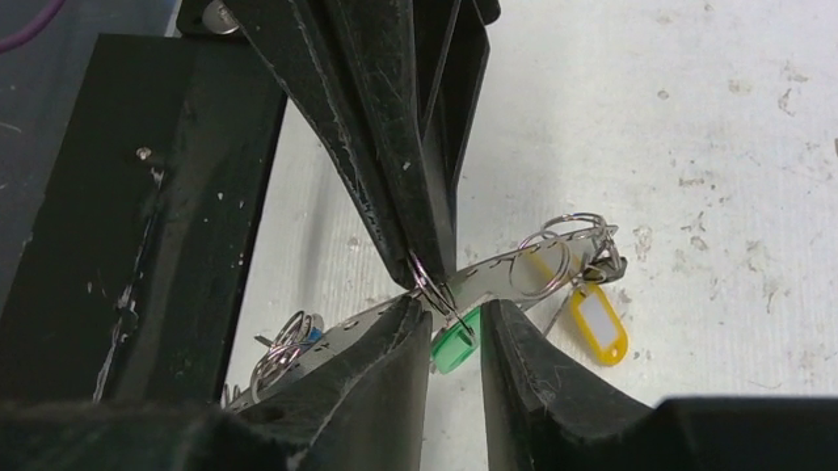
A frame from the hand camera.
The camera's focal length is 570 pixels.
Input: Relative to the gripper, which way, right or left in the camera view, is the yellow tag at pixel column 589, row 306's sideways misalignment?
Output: right
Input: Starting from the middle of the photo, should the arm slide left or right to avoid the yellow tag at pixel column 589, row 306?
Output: left
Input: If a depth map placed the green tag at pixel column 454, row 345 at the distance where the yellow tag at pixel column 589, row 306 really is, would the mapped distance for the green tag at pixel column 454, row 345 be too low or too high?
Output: too high
